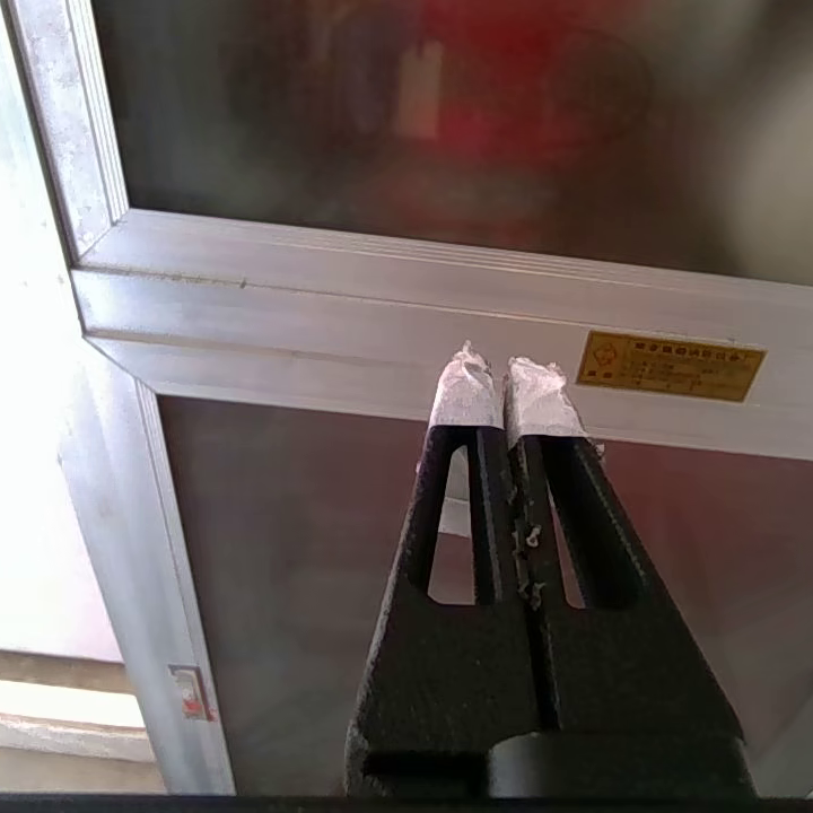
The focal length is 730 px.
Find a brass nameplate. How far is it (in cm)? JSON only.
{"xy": [672, 366], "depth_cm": 37.1}
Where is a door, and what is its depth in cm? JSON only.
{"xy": [503, 124], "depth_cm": 31.5}
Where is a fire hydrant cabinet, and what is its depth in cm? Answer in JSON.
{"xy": [95, 475], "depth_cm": 45.0}
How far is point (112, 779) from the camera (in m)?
1.098
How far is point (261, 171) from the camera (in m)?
0.329
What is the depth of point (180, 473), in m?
0.444
